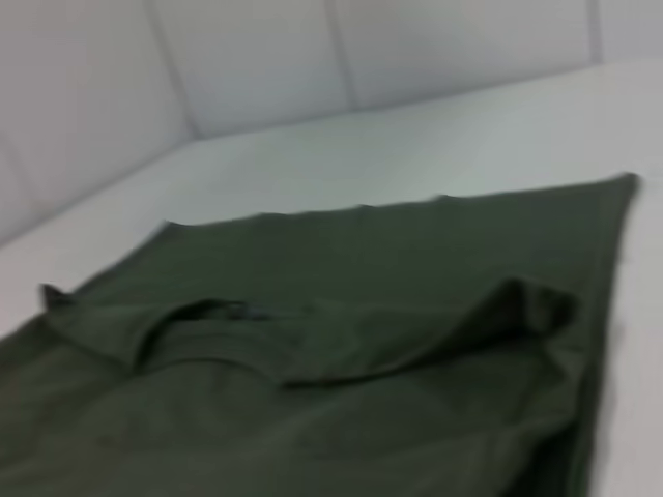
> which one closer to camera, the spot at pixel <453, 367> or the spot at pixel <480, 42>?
The spot at pixel <453, 367>
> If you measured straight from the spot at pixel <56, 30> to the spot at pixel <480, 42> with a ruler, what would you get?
Approx. 68.6 cm
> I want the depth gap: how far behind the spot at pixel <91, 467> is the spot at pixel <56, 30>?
Approx. 67.5 cm
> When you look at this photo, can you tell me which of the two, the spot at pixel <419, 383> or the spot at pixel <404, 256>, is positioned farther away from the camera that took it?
The spot at pixel <404, 256>
